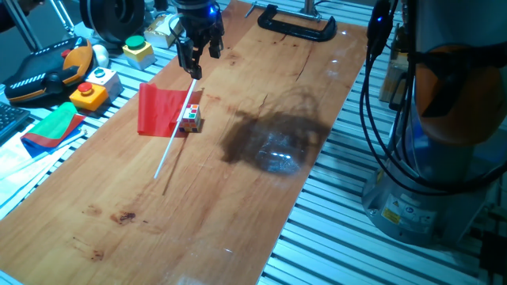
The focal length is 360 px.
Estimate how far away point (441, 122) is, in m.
0.50
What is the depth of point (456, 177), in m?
0.65
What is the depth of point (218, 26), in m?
0.82
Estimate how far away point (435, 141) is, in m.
0.52
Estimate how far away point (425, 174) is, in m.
0.66
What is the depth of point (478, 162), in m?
0.66
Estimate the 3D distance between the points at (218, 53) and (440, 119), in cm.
52.1
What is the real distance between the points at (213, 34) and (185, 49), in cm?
9.3
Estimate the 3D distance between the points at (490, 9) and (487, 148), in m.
0.19
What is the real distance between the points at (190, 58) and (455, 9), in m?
0.48
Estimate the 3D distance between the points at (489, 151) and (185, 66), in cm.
56.3
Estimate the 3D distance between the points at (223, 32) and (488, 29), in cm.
54.2
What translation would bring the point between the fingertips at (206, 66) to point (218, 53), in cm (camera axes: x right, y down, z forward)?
2.6, -3.4, 1.2
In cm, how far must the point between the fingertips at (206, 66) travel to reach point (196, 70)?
5.6
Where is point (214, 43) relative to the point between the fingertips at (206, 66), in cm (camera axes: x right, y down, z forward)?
1.9, -5.4, -0.4
